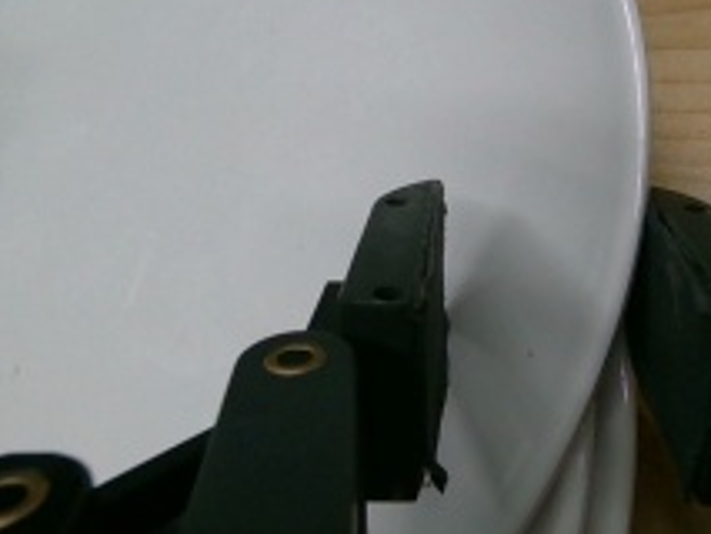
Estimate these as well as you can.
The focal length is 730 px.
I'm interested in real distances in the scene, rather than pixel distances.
- spatial distance the point at x=55, y=105 to the point at x=605, y=168: 15.6 cm.
- viewer distance to the point at x=692, y=292: 7.1 cm.
- the point at x=298, y=111 depth value: 16.7 cm.
- depth to the point at x=532, y=38: 12.0 cm.
- further back: the point at x=55, y=105 or the point at x=445, y=472: The point at x=55, y=105.
- depth of the point at x=542, y=435: 8.6 cm.
- distance from camera to the point at x=605, y=168: 9.4 cm.
